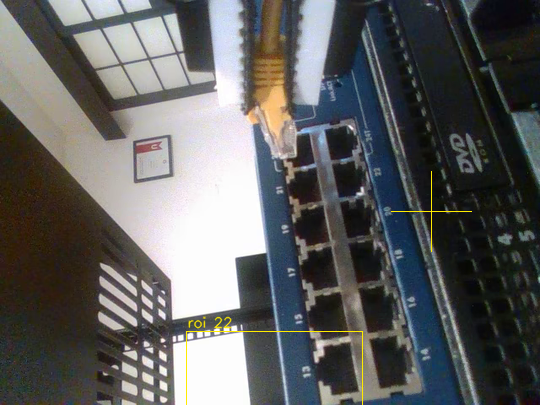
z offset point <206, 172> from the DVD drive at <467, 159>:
407.5 centimeters
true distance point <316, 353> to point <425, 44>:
10.2 centimeters
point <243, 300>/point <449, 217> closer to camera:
Point <449, 217>
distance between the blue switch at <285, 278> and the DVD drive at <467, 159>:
6.1 centimeters
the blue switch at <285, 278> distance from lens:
14.9 centimeters
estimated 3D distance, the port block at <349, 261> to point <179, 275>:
371.5 centimeters
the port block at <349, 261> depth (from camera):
14.7 centimeters
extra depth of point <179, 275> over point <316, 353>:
363.4 centimeters
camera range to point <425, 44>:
16.5 centimeters
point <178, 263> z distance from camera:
382.9 centimeters
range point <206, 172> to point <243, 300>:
167.0 centimeters
